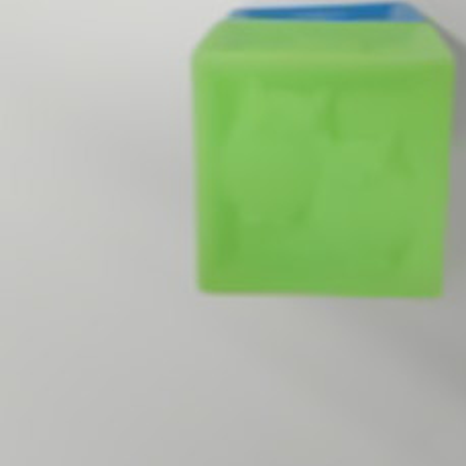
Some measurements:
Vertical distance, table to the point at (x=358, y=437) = 0.0 inches.
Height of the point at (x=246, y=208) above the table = 4.2 inches.
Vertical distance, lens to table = 12.3 inches.
